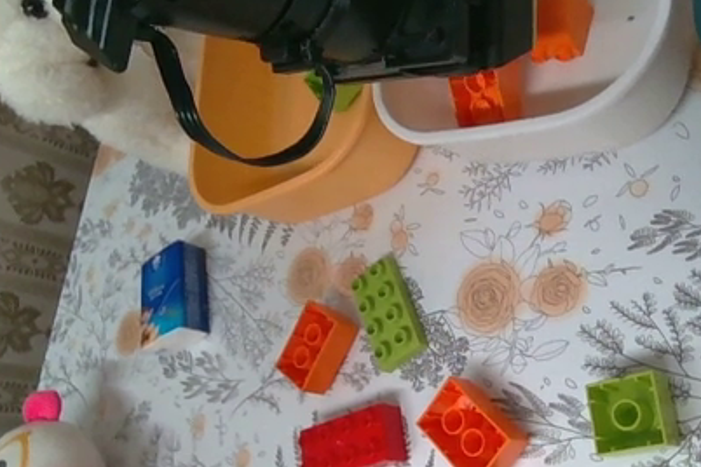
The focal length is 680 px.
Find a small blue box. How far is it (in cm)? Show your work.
Location: (173, 288)
Endpoints: (175, 243), (175, 349)
Size in pixels = 349 − 243 = 106 px
Physical size ≈ 8.0 cm
Distance from the camera = focal length × physical size / size in pixels = 680 × 8.0 / 106 = 51.3 cm
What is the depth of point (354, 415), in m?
0.382
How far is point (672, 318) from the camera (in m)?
0.310
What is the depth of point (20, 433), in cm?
50.1
